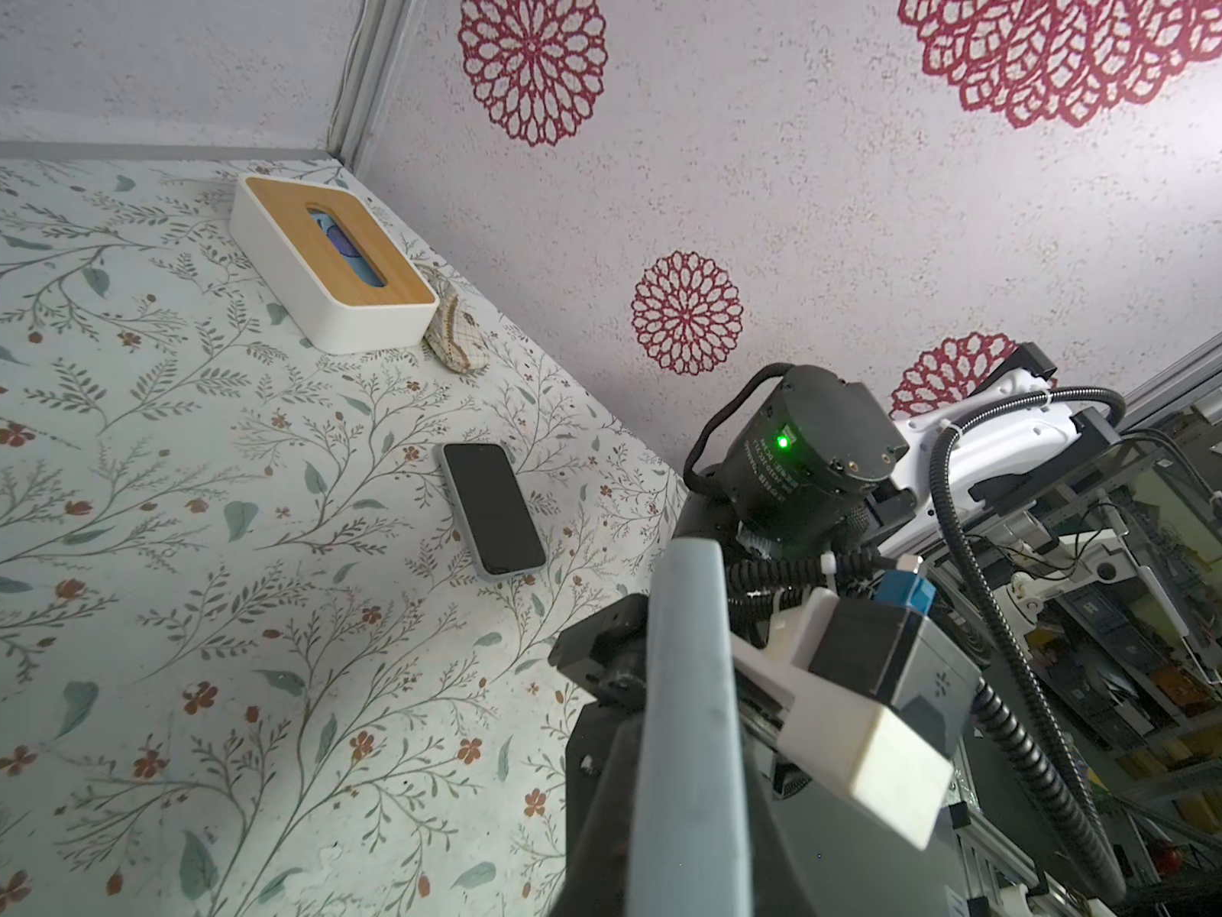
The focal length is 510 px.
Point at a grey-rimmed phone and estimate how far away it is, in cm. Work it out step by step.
Location: (494, 509)
Edge pixels: (464, 442), (516, 576)
Size in pixels = sqrt((516 - 464)^2 + (576 - 442)^2) = 144 px
Real size: about 14.8 cm
Distance from the camera = focal length * real size / size in pixels = 510 * 14.8 / 144 = 52.4 cm
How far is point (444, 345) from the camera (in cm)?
59.7
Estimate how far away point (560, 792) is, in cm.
41.1
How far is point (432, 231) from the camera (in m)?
0.81
